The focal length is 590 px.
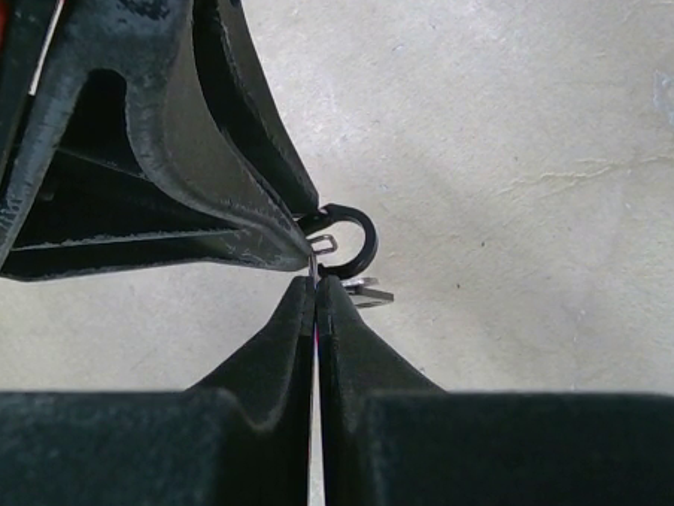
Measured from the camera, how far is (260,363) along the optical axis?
0.295 ft

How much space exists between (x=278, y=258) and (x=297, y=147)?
3.59 inches

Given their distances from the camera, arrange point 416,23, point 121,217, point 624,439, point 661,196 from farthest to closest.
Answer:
point 416,23
point 661,196
point 121,217
point 624,439

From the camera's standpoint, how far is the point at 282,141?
0.454 feet

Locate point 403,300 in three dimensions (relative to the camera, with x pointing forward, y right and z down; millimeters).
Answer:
(224, 25, 18)

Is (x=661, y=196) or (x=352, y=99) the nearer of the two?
(x=661, y=196)

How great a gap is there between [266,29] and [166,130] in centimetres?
19.1

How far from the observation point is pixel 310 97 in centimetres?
23.5

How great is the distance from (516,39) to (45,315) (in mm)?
228

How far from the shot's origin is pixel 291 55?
0.238 m

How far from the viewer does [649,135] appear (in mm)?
209

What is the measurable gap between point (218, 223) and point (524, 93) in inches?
5.53

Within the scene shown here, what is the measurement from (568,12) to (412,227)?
3.92 inches

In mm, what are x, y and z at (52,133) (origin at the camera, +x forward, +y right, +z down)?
(64, -32, -13)

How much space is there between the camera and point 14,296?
259mm

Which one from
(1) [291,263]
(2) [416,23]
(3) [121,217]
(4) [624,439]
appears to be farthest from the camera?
(2) [416,23]

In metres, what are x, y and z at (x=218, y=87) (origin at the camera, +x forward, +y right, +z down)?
(0.114, -0.024, -0.033)

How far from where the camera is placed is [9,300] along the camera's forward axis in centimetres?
26.0

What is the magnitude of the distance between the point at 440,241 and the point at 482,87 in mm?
61

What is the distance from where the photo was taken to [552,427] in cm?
3.4

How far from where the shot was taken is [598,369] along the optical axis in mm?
209

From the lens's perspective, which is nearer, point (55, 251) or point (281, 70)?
point (55, 251)

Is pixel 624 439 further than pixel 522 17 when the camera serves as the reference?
No
